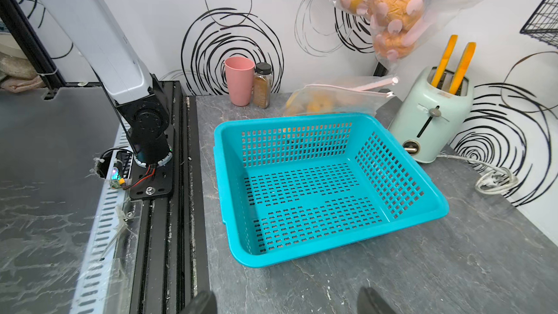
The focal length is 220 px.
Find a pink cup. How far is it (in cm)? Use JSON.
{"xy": [240, 65], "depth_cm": 59.8}
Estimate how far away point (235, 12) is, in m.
0.590
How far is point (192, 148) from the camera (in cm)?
50.0
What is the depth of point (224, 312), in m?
0.306
